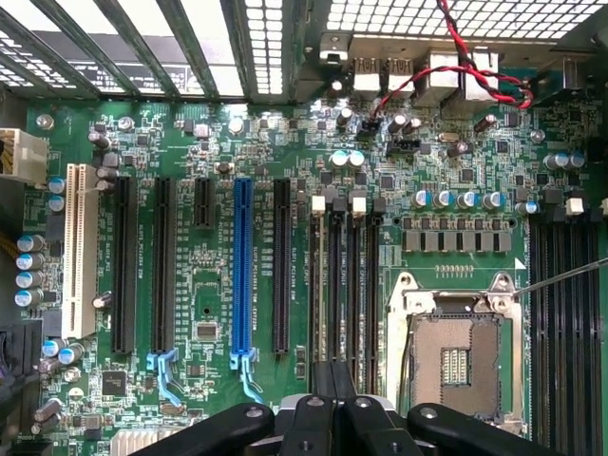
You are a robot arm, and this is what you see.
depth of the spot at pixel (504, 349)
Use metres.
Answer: 0.209 metres.
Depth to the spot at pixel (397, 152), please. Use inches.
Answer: 8.1 inches.
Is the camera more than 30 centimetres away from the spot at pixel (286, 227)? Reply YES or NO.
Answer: NO.
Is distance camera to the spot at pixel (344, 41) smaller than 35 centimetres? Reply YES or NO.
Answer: YES.
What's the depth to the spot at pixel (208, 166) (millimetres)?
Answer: 204 millimetres.
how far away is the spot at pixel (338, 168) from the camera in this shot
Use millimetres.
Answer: 208 millimetres.
